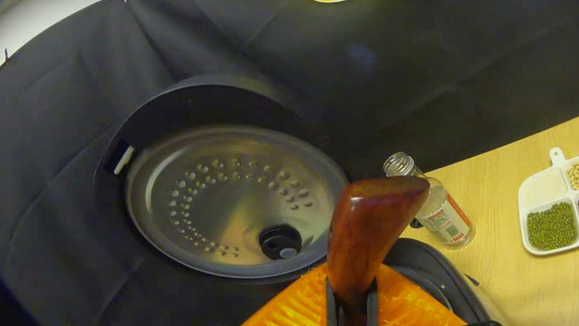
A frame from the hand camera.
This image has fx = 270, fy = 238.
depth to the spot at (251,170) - 19.1 cm.
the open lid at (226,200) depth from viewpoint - 21.0 cm.
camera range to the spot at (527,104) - 35.2 cm.
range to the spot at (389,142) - 58.7 cm.
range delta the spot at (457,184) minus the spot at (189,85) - 31.5 cm.
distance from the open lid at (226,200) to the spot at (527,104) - 55.8 cm.
